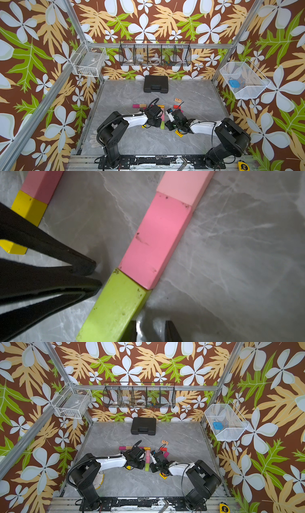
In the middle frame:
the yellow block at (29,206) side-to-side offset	left 12.6cm
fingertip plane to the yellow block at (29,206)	8.2cm
